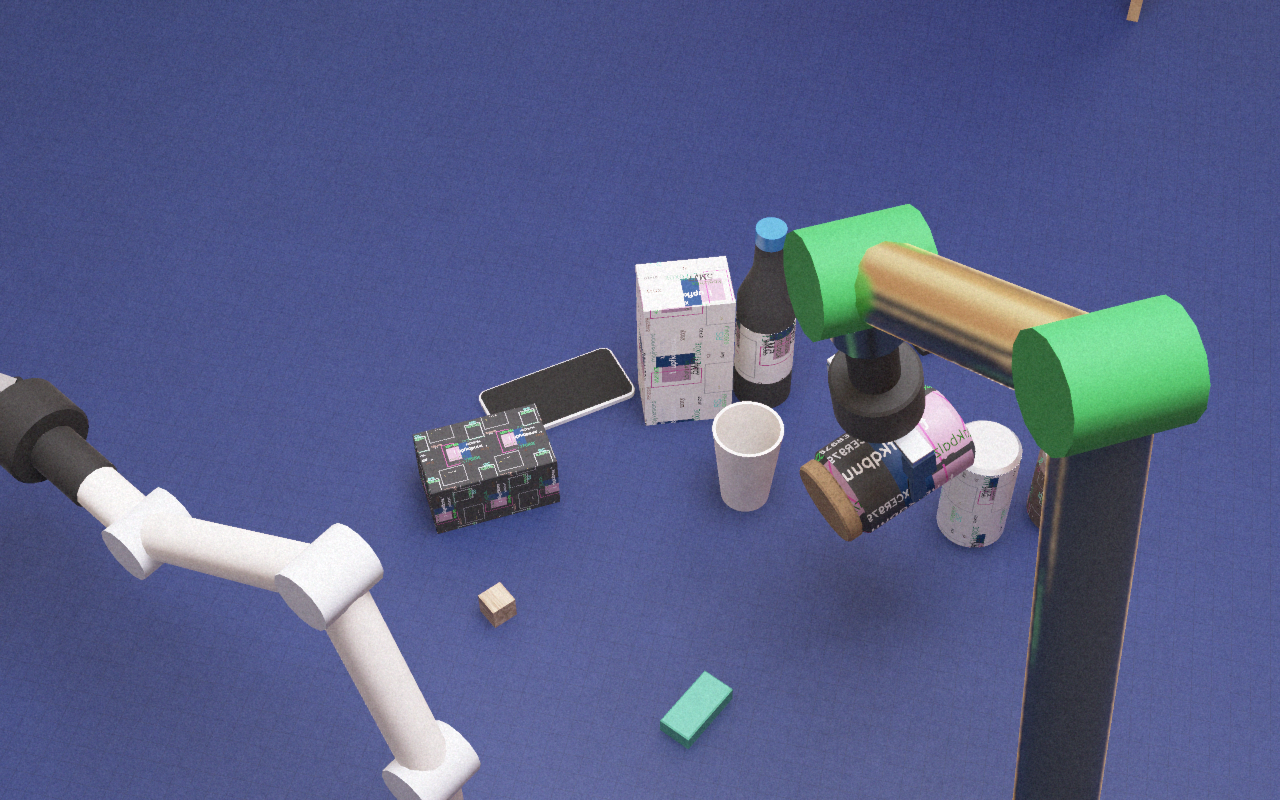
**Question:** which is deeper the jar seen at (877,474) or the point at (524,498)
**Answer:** the point at (524,498)

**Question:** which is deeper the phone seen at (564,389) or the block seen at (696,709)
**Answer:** the phone

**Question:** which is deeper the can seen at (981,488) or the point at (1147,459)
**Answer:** the can seen at (981,488)

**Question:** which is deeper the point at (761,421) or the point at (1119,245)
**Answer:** the point at (1119,245)

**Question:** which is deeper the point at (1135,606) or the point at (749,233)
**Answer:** the point at (749,233)

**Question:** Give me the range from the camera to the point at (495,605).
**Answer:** ~164 cm

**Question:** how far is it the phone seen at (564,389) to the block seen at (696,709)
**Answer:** ~41 cm

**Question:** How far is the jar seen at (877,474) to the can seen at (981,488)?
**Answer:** ~21 cm

